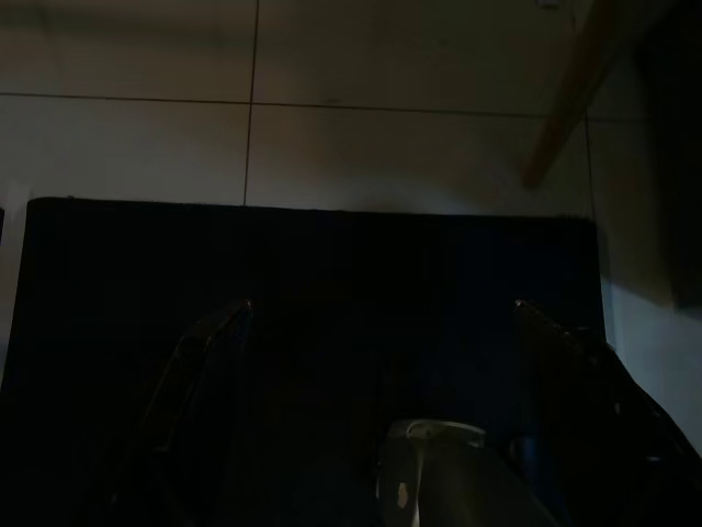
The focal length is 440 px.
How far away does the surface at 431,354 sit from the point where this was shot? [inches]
The surface at 431,354 sits about 23.6 inches away.

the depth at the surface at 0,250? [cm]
About 63.3 centimetres from the camera.

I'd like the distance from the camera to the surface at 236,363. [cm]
9.5 centimetres, roughly.

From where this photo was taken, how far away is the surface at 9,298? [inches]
Depth: 24.4 inches.

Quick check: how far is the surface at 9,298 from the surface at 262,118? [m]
The distance is about 0.453 metres.

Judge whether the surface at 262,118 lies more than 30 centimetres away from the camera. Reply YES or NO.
YES

